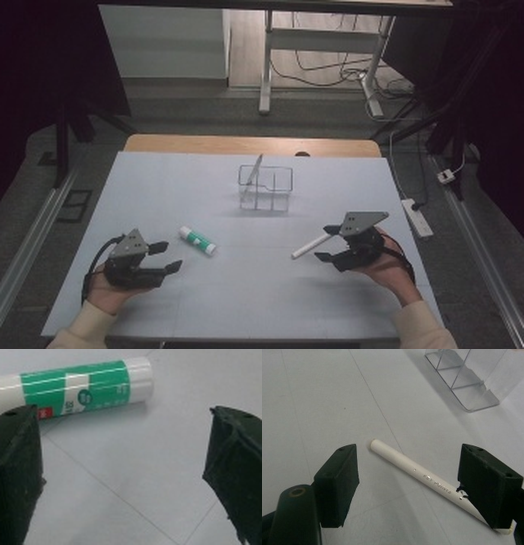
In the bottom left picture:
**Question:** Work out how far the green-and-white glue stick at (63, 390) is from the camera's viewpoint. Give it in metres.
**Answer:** approximately 0.168 m

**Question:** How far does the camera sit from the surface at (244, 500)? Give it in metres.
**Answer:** approximately 0.093 m

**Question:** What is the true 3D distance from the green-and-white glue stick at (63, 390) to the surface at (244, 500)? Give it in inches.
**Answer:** approximately 4.3 in

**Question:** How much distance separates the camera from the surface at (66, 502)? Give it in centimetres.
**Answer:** approximately 15.6 cm

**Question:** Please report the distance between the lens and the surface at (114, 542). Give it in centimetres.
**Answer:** approximately 14.8 cm

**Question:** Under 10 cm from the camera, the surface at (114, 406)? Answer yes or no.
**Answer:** no

